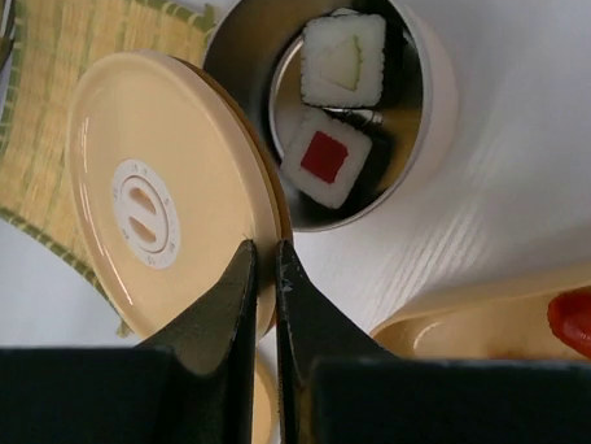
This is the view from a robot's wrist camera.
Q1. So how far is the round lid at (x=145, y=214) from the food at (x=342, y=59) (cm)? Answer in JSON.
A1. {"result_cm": 10.7}

